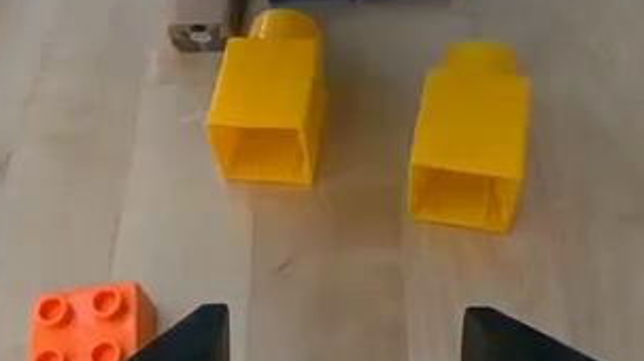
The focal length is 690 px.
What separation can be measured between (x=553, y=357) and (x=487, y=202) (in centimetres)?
13.2

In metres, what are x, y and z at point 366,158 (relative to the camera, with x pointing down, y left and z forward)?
(-0.007, -0.015, 0.239)

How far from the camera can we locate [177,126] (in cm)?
25.3

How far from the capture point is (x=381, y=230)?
22.2 centimetres

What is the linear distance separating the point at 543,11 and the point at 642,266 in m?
0.109

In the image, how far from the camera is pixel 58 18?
292mm

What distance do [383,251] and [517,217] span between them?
44 millimetres

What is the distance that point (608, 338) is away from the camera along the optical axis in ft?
0.645

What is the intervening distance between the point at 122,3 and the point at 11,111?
67 millimetres

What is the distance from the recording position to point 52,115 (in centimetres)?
26.1

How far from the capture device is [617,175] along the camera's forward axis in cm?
22.7

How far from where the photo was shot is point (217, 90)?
0.221 metres

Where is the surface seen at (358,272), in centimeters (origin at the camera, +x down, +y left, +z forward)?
(2.9, -1.1, 21.4)

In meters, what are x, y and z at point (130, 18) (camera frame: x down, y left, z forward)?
(-0.068, 0.080, 0.288)

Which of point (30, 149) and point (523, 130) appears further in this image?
point (30, 149)

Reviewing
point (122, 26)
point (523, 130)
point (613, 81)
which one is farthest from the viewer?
point (122, 26)

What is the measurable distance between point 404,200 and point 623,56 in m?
0.099

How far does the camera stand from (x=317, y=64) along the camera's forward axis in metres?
0.228

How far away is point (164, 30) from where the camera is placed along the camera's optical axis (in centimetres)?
28.2

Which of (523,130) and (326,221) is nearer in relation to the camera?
(523,130)

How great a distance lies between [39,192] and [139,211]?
1.57 inches

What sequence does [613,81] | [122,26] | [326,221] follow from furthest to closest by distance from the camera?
1. [122,26]
2. [613,81]
3. [326,221]

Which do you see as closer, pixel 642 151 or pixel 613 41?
pixel 642 151
